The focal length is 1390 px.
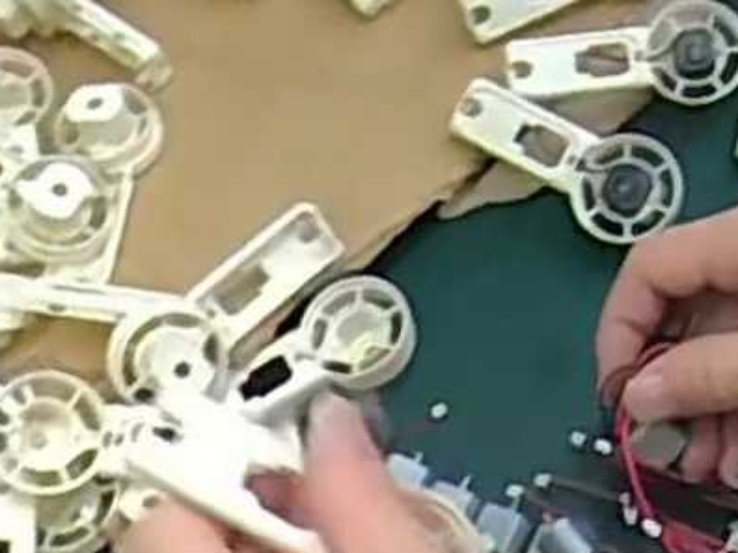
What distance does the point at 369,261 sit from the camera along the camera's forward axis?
1.691ft

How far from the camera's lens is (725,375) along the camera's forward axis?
0.40m

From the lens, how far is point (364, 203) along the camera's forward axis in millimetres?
532

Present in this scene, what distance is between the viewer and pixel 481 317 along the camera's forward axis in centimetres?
52.2

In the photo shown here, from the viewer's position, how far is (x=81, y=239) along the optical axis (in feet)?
1.71

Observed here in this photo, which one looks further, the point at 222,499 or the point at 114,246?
the point at 114,246

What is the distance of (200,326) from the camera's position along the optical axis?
0.49 m

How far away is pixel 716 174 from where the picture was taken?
52.7 centimetres

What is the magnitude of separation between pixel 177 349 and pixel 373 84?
0.491 feet

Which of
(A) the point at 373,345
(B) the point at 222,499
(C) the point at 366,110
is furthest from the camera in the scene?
(C) the point at 366,110

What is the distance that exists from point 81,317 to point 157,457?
17.3 cm

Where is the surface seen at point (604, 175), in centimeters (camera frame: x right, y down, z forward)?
(8.7, -3.7, 51.3)

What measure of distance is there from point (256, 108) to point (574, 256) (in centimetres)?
14.2

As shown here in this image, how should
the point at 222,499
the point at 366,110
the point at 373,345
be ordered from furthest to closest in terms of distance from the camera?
the point at 366,110 → the point at 373,345 → the point at 222,499

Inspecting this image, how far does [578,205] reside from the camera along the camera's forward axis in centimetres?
51.9

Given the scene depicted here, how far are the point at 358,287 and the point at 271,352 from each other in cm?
3.9

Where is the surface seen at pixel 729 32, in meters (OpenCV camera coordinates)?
(0.140, -0.095, 0.536)

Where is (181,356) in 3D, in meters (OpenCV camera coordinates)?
(-0.063, 0.027, 0.476)

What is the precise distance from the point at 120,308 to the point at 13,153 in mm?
88

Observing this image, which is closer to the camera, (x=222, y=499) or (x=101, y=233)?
(x=222, y=499)

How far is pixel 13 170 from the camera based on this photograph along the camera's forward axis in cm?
53.5

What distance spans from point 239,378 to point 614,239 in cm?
14.7

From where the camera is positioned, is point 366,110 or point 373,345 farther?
point 366,110
